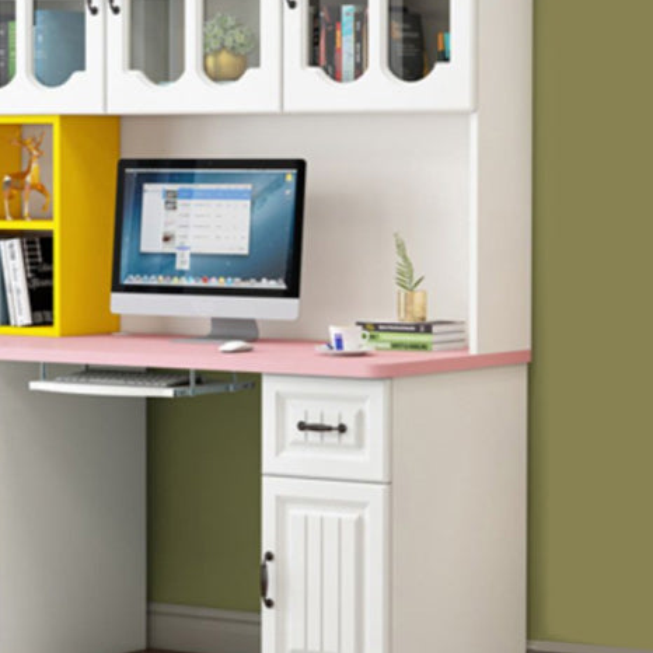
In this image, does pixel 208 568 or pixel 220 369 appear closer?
pixel 220 369

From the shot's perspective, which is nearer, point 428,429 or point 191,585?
point 428,429

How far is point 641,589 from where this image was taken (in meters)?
7.00

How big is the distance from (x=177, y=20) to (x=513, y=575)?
151 centimetres

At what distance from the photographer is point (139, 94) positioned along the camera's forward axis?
7.27m

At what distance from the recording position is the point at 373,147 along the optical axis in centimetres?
731

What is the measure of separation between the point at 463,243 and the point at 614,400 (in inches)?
20.3

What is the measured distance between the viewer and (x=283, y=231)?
7.19 meters

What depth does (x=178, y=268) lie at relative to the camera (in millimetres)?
7417

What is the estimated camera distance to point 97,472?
761cm

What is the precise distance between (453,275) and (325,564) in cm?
95

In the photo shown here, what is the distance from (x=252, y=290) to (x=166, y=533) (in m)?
0.91

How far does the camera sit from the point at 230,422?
7703 mm

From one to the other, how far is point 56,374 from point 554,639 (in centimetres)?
133

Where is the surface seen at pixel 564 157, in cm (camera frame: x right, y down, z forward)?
(54, -38, 704)

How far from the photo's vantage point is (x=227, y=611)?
7727 millimetres

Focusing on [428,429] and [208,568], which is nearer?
[428,429]

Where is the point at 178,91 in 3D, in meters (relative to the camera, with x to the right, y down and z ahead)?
(-0.34, -0.55, 7.21)

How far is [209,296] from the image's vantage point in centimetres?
733

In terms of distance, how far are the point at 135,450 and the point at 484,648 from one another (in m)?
1.28

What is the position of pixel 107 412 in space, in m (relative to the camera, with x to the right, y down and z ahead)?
(-0.54, 0.21, 7.64)
